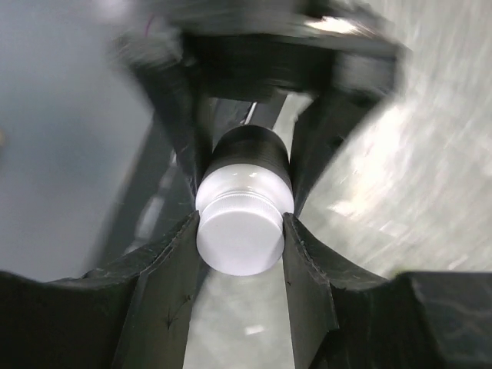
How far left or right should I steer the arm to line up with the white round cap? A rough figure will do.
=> Right: 2 mm
